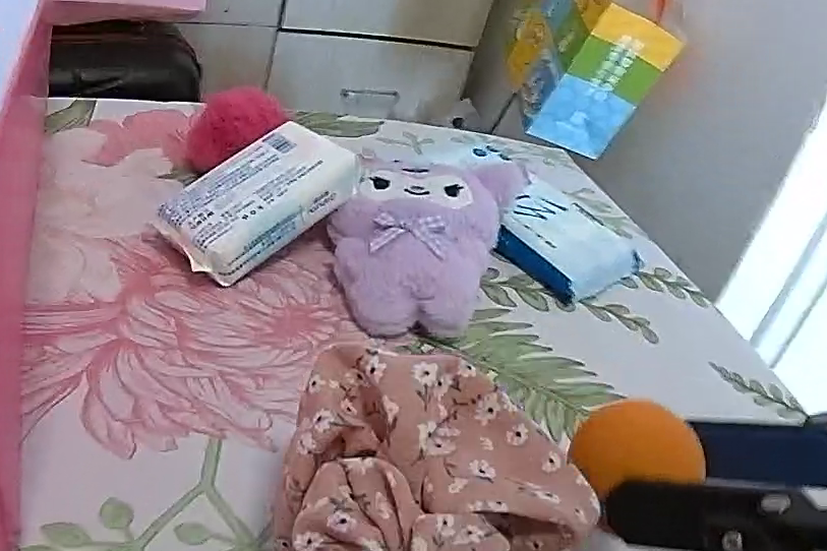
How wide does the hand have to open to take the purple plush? Around 2.5 inches, I'd say.
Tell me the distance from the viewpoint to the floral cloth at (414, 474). About 5.8 inches from the camera.
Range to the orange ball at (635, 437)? Approximately 7.8 inches.
